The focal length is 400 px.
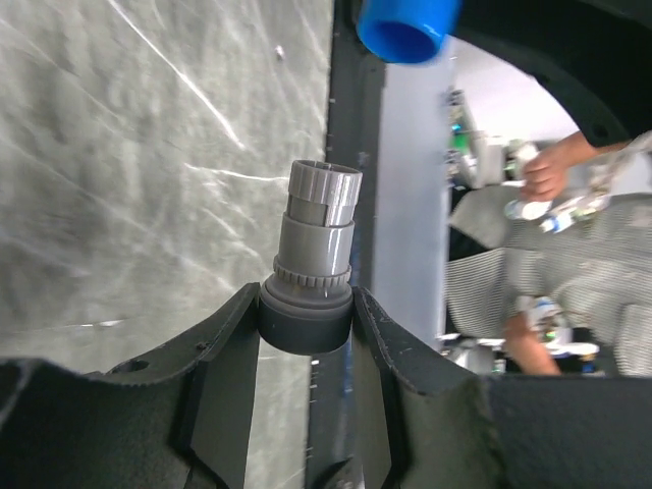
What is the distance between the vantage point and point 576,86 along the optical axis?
147 mm

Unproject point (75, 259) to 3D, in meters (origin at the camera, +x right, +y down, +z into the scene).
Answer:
(-0.099, 0.005, 0.157)

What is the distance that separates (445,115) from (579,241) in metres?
0.408

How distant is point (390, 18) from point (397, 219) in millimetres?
417

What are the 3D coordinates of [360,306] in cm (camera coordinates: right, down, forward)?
(1.1, 1.8, 12.0)

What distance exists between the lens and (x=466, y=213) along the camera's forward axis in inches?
41.29

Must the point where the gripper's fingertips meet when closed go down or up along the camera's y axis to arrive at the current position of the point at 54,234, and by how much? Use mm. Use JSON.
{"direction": "up", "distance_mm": 22}

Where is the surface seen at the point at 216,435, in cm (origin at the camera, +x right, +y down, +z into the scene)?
(-2.2, 3.9, 8.2)

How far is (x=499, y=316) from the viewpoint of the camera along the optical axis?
94.9cm

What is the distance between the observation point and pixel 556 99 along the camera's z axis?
16.1 centimetres

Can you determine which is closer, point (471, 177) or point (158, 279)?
point (158, 279)

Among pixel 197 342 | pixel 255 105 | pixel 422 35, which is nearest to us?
pixel 197 342

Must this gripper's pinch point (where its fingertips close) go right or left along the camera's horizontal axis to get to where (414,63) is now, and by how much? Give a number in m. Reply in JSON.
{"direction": "right", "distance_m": 0.035}

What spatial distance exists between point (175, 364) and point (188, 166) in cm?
15.1

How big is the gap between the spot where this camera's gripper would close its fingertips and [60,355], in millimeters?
100

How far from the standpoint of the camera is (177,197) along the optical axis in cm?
20.1

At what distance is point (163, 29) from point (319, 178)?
0.135 metres

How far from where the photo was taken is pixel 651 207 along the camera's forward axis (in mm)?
782

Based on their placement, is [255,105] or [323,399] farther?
[323,399]

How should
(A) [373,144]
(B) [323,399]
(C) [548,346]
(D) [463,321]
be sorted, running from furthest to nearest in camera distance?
(D) [463,321] → (C) [548,346] → (A) [373,144] → (B) [323,399]

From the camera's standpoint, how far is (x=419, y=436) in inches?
2.11

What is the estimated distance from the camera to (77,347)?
0.159 meters

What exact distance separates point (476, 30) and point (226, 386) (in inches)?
5.53

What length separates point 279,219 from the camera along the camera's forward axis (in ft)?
0.930

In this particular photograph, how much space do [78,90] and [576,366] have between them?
1006 millimetres

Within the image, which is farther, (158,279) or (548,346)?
(548,346)

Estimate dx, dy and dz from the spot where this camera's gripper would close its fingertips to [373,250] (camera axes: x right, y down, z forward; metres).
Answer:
(0.060, -0.014, 0.296)
